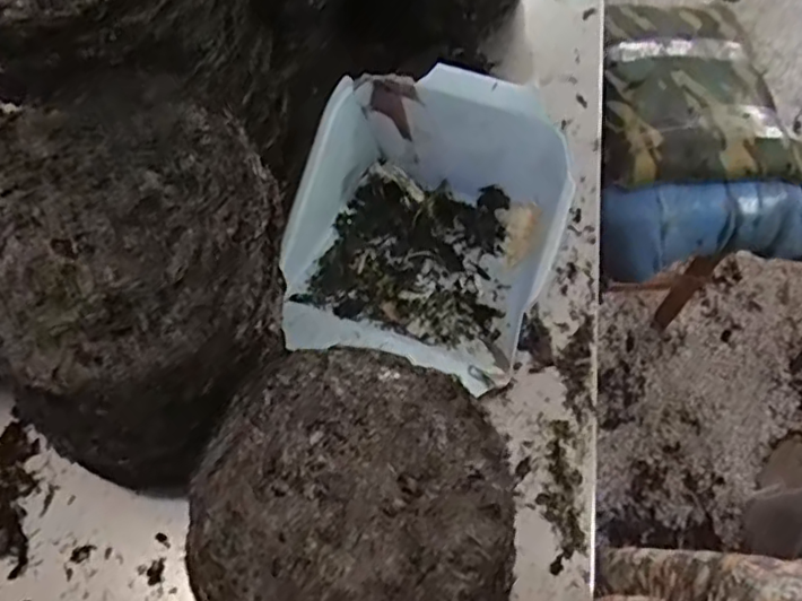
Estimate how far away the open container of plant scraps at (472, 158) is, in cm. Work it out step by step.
Edge pixels: (486, 75), (414, 364)
Real span ≈ 27.6 cm
Span in pixels = √((486 - 414)² + (364 - 75)²) = 298 px
Focal length ≈ 690 px
Distance from the camera = focal length · real span / span in pixels = 690 · 27.6 / 298 = 63.9 cm
